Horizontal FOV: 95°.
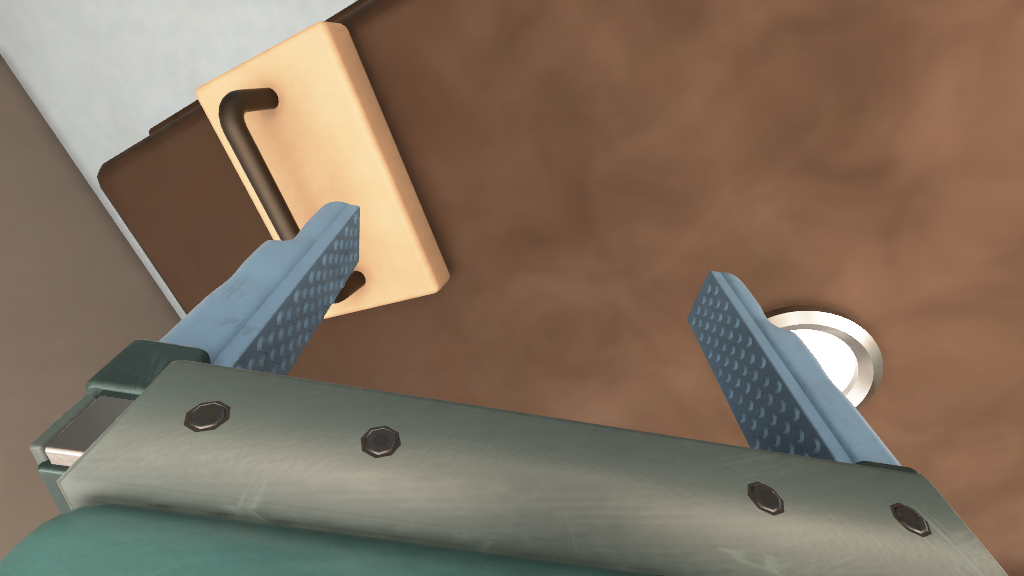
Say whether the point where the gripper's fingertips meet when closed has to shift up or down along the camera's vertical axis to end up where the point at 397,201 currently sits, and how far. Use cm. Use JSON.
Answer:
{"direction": "up", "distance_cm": 3.7}

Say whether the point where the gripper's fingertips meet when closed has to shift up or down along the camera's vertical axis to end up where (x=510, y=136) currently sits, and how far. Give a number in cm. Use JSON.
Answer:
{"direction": "up", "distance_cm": 6.7}

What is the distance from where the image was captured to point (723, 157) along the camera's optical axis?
210mm

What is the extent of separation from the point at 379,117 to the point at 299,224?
76mm

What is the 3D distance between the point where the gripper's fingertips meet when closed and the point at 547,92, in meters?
0.107

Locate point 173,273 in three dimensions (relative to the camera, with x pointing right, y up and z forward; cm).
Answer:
(-24.1, 1.0, 33.6)

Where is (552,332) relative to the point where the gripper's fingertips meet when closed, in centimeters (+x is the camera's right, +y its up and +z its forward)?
(1.7, -3.3, 12.0)

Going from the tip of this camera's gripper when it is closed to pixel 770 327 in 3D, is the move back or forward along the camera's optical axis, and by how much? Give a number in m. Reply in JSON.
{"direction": "back", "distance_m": 0.027}

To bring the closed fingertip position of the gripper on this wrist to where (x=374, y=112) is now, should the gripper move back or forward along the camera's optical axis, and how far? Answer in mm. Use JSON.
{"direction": "forward", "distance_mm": 82}

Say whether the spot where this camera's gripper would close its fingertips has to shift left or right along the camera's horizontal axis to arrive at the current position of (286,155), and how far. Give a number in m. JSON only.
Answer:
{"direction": "left", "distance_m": 0.124}

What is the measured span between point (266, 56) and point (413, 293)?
13.4 centimetres

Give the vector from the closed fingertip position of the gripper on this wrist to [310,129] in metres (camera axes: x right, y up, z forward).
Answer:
(-0.107, 0.072, 0.082)

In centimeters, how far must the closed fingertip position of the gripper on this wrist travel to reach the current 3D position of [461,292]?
13.1

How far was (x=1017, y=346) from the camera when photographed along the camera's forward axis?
0.691 feet

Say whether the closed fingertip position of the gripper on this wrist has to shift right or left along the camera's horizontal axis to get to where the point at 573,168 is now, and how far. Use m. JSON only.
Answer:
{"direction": "right", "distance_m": 0.023}

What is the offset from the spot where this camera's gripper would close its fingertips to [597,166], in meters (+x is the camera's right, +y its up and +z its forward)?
(0.034, 0.051, 0.074)

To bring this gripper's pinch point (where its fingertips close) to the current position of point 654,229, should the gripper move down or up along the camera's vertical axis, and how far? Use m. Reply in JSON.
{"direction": "up", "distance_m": 0.021}

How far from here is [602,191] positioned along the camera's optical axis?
9.09 inches

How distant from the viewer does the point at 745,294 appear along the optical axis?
0.139 m

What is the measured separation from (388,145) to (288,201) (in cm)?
6.6
